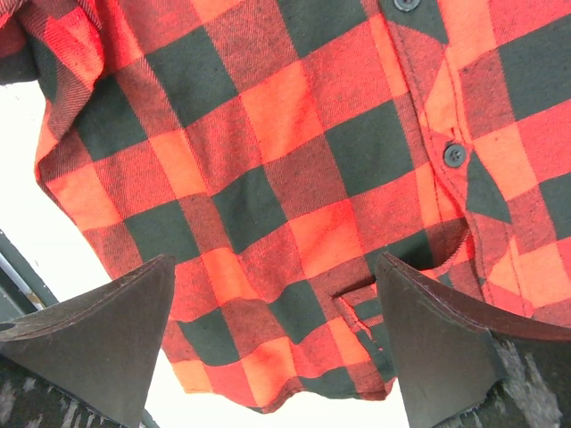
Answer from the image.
Measured from the camera, the closer of the spot at (284, 18) and the spot at (442, 244) is the spot at (284, 18).
Of the spot at (75, 236) and the spot at (321, 58), the lower depth value goes to the spot at (321, 58).
The direct distance between the spot at (488, 134) and the spot at (441, 118) works out to 1.1 inches.
